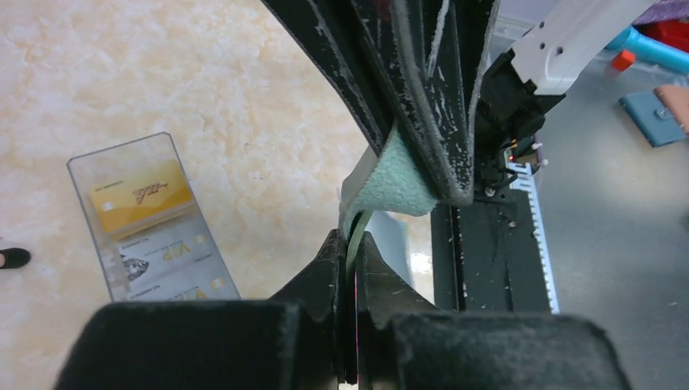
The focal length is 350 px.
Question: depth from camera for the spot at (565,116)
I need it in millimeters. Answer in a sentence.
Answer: In camera coordinates, the spot at (565,116) has a depth of 595 mm.

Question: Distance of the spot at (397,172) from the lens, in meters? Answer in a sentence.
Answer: The z-distance from the camera to the spot at (397,172) is 0.096 m.

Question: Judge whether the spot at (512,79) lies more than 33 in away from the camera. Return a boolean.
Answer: false

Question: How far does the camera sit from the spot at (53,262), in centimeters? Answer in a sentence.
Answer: In camera coordinates, the spot at (53,262) has a depth of 34.6 cm.

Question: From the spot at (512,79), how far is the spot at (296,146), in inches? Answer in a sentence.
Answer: The Euclidean distance from the spot at (512,79) to the spot at (296,146) measures 10.7 in.

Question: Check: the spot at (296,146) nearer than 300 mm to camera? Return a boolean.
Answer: false

